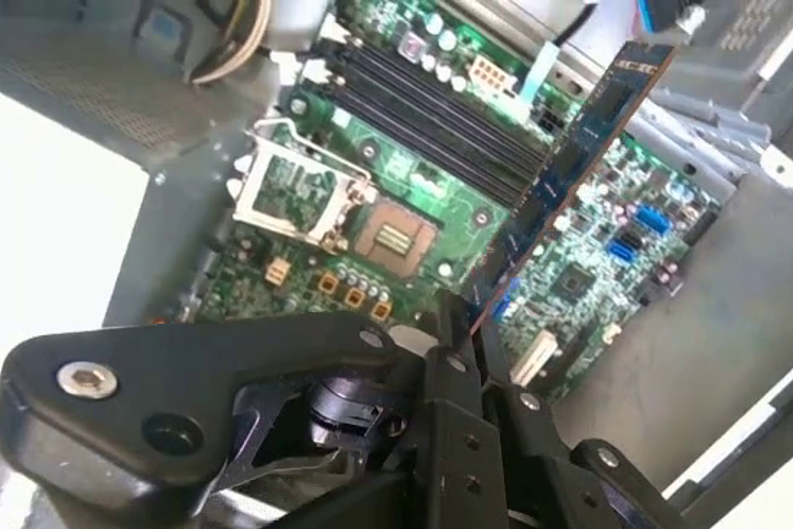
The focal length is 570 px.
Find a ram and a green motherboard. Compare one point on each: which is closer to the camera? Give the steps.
Ram: at (579, 152), depth ≈ 14.0 cm
Green motherboard: at (412, 174), depth ≈ 32.5 cm
Compare the depths: 14.0 < 32.5
Answer: ram
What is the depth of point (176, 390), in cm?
7.6
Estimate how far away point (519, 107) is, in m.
0.299
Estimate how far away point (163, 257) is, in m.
0.258
